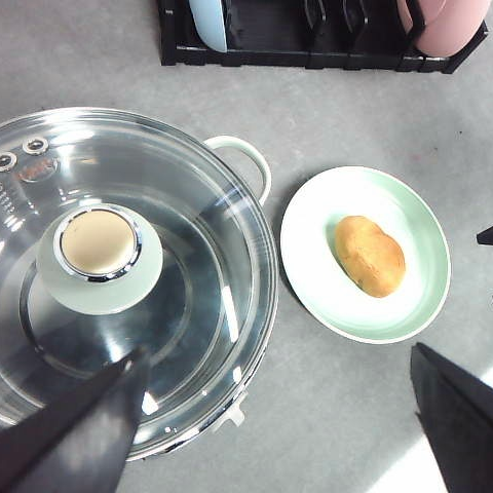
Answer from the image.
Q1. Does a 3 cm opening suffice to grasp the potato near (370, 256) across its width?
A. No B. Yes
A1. A. No

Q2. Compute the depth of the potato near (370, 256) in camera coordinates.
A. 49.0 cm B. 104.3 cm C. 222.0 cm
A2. A. 49.0 cm

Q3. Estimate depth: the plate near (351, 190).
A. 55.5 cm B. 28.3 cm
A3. A. 55.5 cm

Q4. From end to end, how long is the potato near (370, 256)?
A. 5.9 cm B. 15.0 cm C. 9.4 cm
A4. C. 9.4 cm

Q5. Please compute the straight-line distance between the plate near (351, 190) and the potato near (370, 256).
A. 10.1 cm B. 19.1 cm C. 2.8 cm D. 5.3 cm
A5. A. 10.1 cm

